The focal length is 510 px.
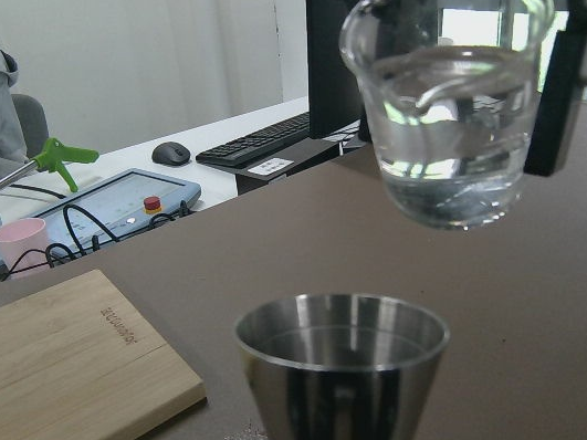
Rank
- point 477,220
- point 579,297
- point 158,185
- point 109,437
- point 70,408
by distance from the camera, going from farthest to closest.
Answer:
point 158,185 > point 579,297 > point 70,408 > point 109,437 > point 477,220

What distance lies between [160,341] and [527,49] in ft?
1.30

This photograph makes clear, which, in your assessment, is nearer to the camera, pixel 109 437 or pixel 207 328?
pixel 109 437

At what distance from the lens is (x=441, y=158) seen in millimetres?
150

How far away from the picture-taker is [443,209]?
0.16 metres

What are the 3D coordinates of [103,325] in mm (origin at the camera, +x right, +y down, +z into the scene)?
(-179, 100, 484)

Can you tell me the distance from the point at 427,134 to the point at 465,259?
0.45 m

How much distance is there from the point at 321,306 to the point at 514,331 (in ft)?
0.88

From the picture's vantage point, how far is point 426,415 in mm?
381

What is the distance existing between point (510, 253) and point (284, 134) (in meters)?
0.81

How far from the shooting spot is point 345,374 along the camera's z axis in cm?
18.7

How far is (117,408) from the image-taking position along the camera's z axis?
1.272ft

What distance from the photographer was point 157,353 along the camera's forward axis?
44.1 cm

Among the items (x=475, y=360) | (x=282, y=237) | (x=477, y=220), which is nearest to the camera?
(x=477, y=220)

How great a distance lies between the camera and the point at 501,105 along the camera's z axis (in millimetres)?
140

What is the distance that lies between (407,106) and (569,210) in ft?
1.95

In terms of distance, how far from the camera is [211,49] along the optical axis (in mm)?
2600

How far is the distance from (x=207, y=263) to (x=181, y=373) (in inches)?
7.83

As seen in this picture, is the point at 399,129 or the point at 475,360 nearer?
the point at 399,129

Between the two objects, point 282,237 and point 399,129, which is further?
point 282,237

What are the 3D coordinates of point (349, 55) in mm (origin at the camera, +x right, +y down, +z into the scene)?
(17, -49, 153)

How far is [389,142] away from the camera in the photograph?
0.514 ft

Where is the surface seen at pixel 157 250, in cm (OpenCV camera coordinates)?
(-16.9, 3.8, 64.1)
